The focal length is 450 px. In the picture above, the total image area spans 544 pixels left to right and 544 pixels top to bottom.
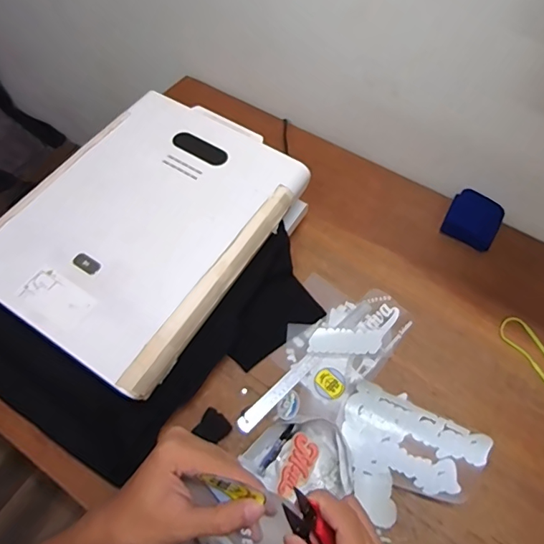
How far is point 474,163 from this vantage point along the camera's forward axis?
1018 mm

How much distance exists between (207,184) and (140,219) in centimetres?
13.6

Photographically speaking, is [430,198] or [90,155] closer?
[90,155]

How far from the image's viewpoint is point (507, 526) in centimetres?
74.4

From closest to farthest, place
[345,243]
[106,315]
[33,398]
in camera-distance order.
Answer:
[106,315] < [33,398] < [345,243]

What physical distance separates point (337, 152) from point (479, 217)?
1.234 ft

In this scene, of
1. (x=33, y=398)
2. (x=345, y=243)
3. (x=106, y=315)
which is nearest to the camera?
(x=106, y=315)

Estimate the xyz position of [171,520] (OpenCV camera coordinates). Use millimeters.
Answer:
(-70, 173, 336)

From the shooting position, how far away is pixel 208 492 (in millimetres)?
356

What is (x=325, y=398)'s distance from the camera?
82.0 centimetres

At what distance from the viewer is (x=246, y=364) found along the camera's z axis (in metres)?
0.84

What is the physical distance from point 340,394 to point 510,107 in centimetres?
69.7

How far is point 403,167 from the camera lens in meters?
1.08

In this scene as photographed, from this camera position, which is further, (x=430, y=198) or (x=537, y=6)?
(x=430, y=198)

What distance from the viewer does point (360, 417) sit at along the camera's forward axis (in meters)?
0.80

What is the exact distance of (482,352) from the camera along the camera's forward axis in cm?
86.2

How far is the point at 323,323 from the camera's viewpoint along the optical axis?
2.902ft

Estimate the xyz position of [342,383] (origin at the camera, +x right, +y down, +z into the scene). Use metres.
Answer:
(0.128, 0.197, 0.831)

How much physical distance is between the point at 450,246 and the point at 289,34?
2.088ft

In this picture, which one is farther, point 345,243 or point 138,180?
point 345,243

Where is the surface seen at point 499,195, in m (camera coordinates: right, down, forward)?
(0.529, -0.180, 1.023)

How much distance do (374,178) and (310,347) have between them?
467mm

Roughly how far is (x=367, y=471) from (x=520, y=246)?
0.56 meters
